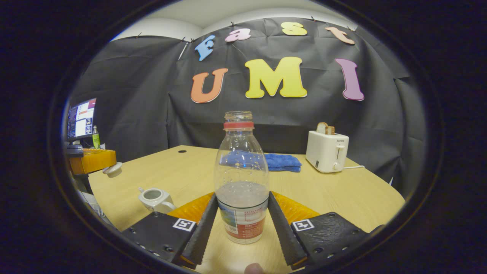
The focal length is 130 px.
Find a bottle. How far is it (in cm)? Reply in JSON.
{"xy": [241, 177], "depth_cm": 11.5}
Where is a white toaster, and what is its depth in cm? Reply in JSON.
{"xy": [327, 148], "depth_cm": 39.5}
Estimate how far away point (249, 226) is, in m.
0.122
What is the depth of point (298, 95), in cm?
60.1
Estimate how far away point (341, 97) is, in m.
0.487
